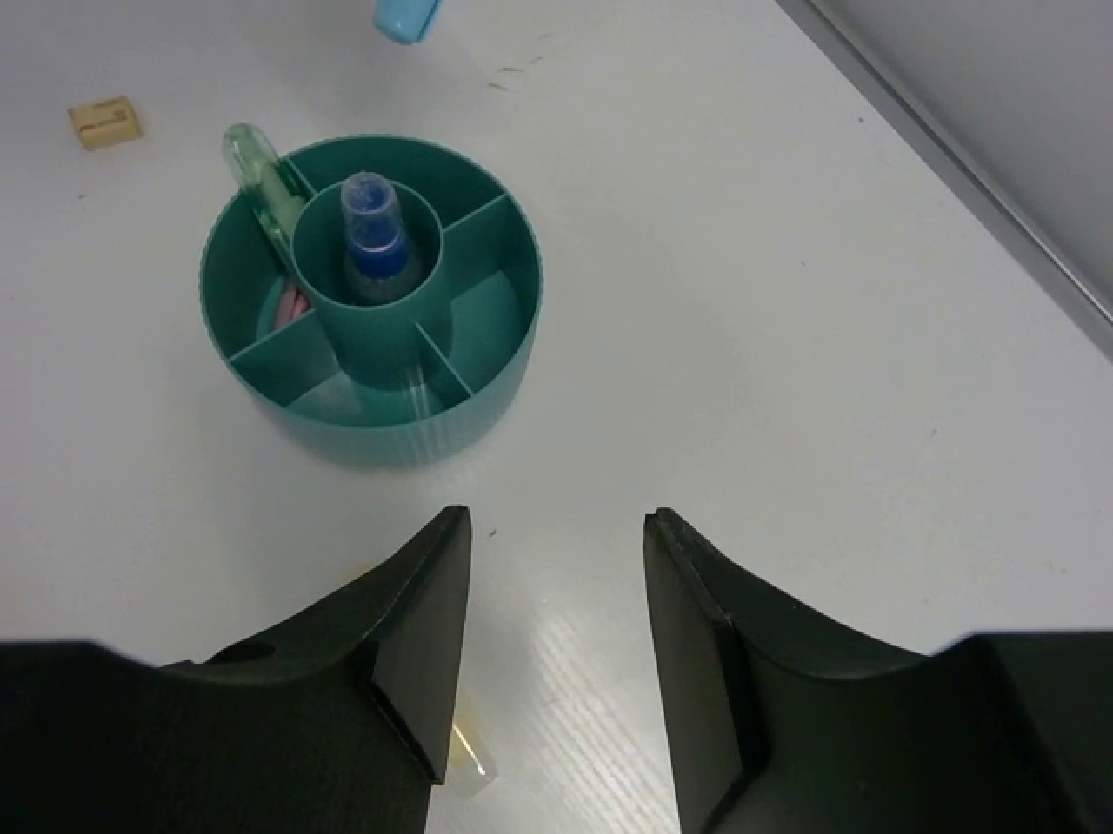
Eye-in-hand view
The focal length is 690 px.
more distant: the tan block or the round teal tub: the tan block
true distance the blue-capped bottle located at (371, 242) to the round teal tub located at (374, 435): 8 cm
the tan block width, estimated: 3 cm
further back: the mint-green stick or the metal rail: the metal rail
